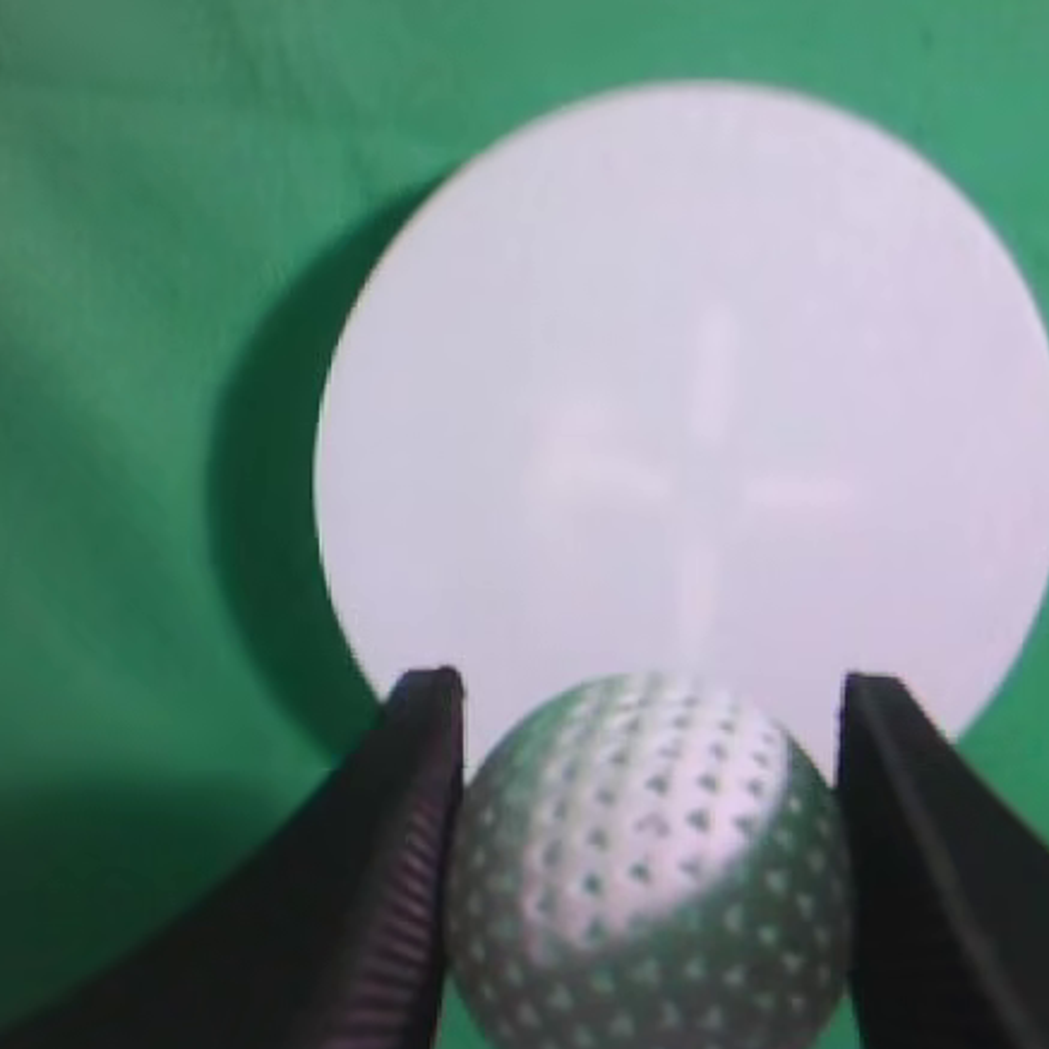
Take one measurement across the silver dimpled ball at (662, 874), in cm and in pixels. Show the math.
True size ≈ 3.4 cm
Edge pixels: (450, 874), (846, 874)
Size in pixels = 846 − 450 = 396 px
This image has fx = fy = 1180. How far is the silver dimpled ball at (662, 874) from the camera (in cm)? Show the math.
Distance from the camera = focal length × true size / size in pixels = 1180 × 3.4 / 396 = 10.1 cm
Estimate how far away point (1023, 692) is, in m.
0.201
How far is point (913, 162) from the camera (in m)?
0.189
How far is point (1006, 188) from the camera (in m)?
0.197
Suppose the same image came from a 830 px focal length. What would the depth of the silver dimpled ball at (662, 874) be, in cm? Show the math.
Distance from the camera = focal length × true size / size in pixels = 830 × 3.4 / 396 = 7.1 cm
